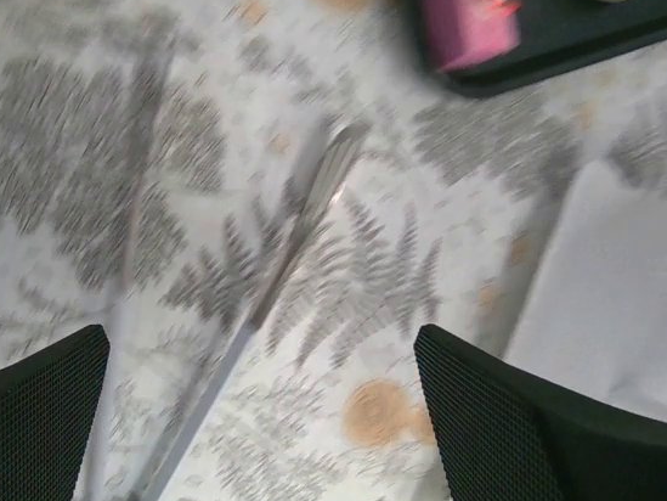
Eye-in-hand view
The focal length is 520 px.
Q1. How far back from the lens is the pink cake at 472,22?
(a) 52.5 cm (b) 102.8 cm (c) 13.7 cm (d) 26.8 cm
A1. d

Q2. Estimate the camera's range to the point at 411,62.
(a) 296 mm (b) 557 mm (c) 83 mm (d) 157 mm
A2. a

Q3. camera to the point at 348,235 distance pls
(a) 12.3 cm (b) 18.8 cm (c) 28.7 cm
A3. c

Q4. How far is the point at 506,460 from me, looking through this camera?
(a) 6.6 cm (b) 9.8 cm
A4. b

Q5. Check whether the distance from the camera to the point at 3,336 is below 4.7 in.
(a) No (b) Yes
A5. a

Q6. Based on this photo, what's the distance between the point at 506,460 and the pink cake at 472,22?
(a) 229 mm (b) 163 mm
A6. a

